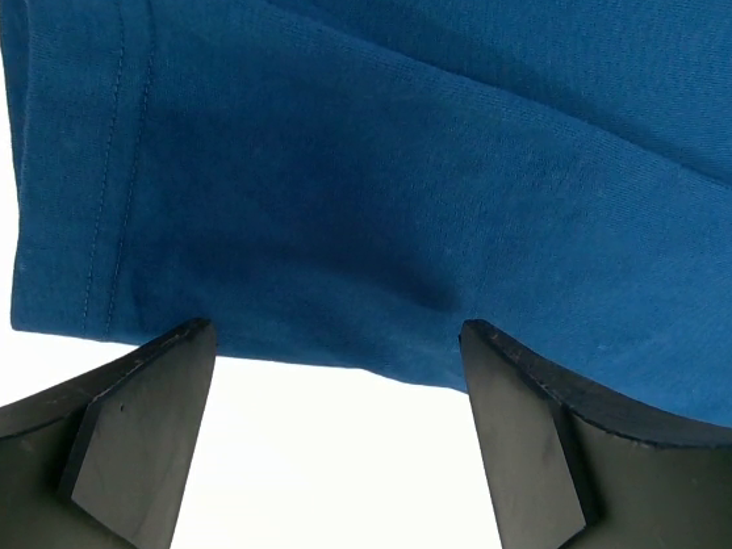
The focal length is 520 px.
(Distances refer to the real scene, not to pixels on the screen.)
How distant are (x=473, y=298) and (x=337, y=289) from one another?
42 millimetres

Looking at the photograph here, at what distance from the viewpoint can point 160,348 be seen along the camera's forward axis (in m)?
0.115

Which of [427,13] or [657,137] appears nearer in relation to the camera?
[427,13]

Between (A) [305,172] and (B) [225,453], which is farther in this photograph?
(B) [225,453]

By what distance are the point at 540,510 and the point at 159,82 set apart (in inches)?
4.78

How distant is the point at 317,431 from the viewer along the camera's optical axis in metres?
0.200

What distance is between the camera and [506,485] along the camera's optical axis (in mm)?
108

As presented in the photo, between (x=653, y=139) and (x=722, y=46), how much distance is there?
2.8 cm

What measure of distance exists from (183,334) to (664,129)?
144 millimetres

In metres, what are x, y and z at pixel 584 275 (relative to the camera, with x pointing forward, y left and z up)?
(0.157, -0.066, 0.000)

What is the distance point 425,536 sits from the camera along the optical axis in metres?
0.248

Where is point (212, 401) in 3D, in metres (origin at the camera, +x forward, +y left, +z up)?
(0.185, 0.056, -0.046)

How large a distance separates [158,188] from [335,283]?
5.6 cm

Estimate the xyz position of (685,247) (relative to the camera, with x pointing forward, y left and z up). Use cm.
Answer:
(15.6, -9.7, 0.8)

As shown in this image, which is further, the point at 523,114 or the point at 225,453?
the point at 225,453

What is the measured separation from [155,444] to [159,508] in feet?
0.047

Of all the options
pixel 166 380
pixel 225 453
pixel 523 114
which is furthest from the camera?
pixel 225 453

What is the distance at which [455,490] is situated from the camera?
23.1cm

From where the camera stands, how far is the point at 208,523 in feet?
0.726

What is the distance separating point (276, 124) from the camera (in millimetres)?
132

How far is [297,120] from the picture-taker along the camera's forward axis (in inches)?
5.20

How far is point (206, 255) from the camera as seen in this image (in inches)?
5.71

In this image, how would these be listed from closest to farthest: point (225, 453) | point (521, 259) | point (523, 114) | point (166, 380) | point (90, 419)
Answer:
1. point (90, 419)
2. point (166, 380)
3. point (523, 114)
4. point (521, 259)
5. point (225, 453)
